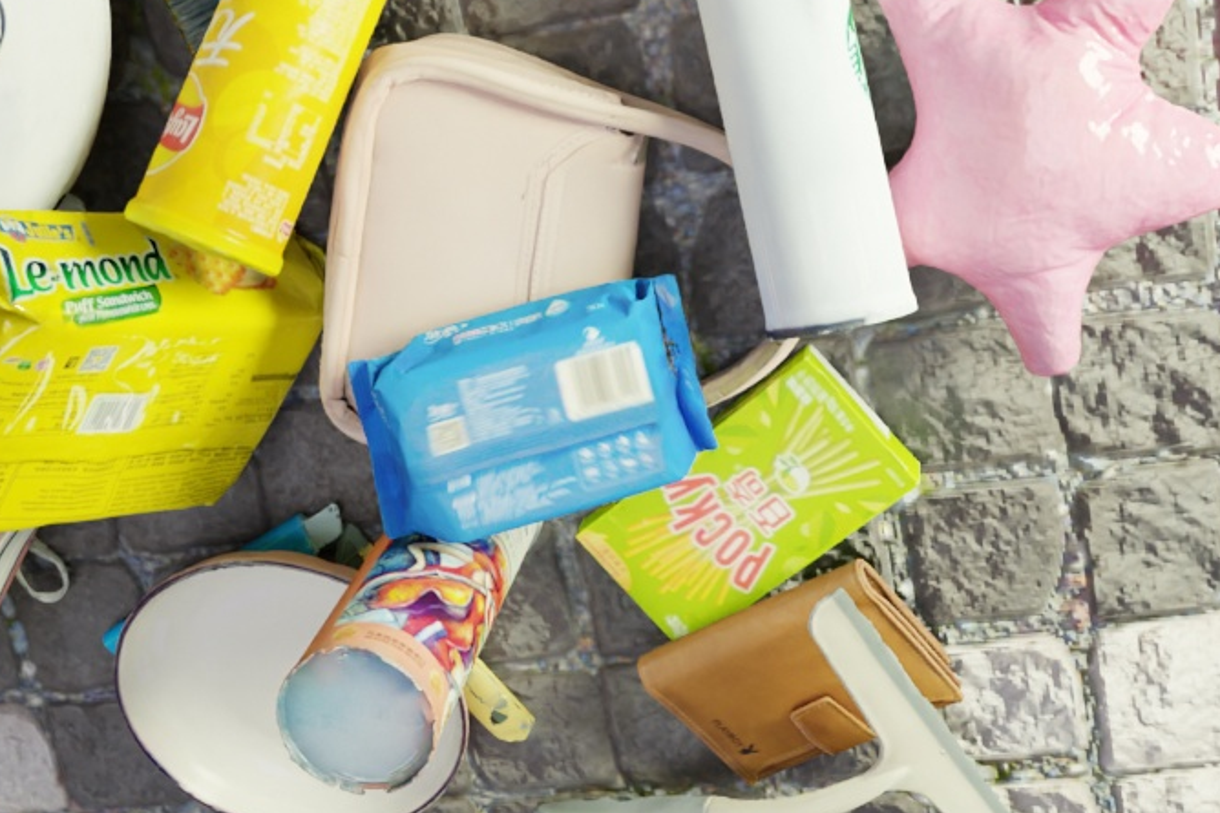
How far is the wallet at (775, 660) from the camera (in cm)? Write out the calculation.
Edges: (688, 727), (923, 622)
Real size across the view ≈ 13.0 cm
Size in pixels = sqrt((923 - 688)^2 + (727 - 622)^2) = 257 px
Focal length ≈ 1680 px
Depth = focal length * real size / size in pixels = 1680 * 13.0 / 257 = 85.0 cm
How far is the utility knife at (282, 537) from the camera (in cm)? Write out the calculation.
Edges: (103, 634), (348, 525)
Real size across the view ≈ 14.6 cm
Size in pixels = sqrt((348 - 103)^2 + (634 - 525)^2) = 268 px
Depth = focal length * real size / size in pixels = 1680 * 14.6 / 268 = 91.5 cm
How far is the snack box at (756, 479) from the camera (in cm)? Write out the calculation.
Edges: (630, 598), (870, 407)
Real size across the view ≈ 15.3 cm
Size in pixels = sqrt((870 - 630)^2 + (598 - 407)^2) = 307 px
Depth = focal length * real size / size in pixels = 1680 * 15.3 / 307 = 83.7 cm
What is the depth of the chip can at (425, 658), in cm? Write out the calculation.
Edges: (495, 535), (359, 792)
Real size across the view ≈ 13.5 cm
Size in pixels = sqrt((495 - 359)^2 + (792 - 535)^2) = 291 px
Depth = focal length * real size / size in pixels = 1680 * 13.5 / 291 = 77.9 cm
